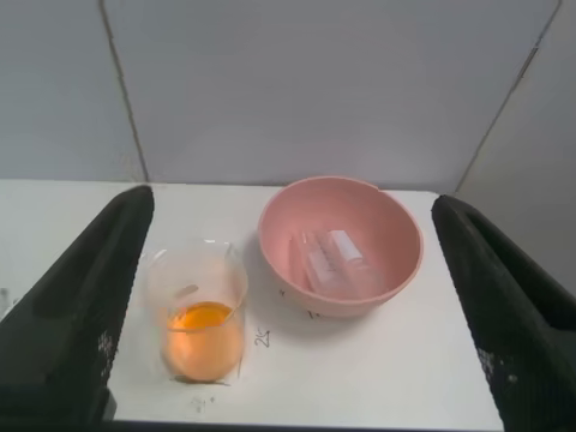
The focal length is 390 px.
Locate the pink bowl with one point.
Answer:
(346, 299)

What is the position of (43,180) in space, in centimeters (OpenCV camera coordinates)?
(-31.7, -4.6, 48.2)

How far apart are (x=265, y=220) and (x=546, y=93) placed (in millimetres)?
315

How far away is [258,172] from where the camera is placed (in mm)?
486

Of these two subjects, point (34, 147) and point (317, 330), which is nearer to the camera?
point (317, 330)

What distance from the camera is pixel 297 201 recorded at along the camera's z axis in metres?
0.411

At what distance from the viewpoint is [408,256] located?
37.0 centimetres

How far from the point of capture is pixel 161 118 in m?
0.421

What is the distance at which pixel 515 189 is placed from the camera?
516 millimetres

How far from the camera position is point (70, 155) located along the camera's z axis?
45.5cm

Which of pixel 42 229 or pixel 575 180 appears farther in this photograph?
pixel 575 180

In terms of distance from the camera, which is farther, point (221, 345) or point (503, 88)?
point (503, 88)

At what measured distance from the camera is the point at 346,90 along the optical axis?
1.333 ft

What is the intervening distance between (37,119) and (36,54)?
3.23 inches

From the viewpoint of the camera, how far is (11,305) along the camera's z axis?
363 millimetres

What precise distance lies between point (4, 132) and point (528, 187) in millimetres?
642

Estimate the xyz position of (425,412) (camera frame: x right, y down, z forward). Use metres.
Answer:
(0.115, 0.165, 0.332)

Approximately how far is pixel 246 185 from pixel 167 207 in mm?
103
